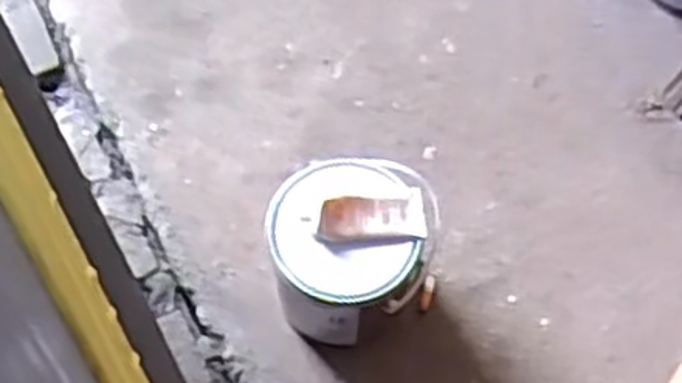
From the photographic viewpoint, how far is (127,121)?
128.2 centimetres

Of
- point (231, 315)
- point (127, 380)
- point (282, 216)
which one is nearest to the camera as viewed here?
point (127, 380)

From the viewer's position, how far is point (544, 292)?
1.175 metres

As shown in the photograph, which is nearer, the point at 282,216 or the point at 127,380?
the point at 127,380

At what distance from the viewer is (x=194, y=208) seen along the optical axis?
1.225 m

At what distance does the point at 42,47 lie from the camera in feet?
4.399

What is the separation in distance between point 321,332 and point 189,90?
0.370m

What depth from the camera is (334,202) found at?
1.011 meters

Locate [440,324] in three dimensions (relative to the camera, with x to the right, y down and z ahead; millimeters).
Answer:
(114, 152, 1161)

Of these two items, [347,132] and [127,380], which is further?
[347,132]

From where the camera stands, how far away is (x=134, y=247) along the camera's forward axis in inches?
48.61

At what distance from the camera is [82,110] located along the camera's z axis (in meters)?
1.299

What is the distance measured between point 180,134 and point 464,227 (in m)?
0.365

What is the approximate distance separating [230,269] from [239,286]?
2.4cm

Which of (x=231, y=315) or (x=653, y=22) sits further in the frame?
(x=653, y=22)

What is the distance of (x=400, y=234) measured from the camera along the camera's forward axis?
1.025 m

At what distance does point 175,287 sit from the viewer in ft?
3.977

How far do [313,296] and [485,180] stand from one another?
0.325 metres

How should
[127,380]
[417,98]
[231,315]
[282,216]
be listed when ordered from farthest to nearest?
[417,98]
[231,315]
[282,216]
[127,380]

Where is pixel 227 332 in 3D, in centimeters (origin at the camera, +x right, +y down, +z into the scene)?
(-12.9, 16.0, 116.2)

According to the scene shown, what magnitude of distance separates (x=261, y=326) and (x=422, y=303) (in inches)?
7.28

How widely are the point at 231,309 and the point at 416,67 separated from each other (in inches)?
15.36

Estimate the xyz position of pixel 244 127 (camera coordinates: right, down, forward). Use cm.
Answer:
(-11.9, -7.8, 126.8)
